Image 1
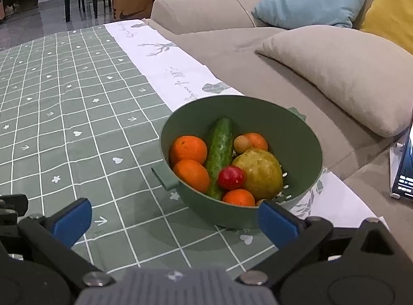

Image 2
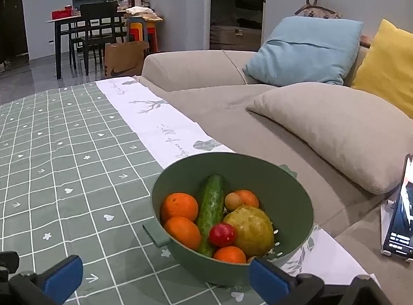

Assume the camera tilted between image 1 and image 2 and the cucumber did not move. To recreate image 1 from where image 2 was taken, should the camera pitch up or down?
down

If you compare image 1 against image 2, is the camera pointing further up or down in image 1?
down

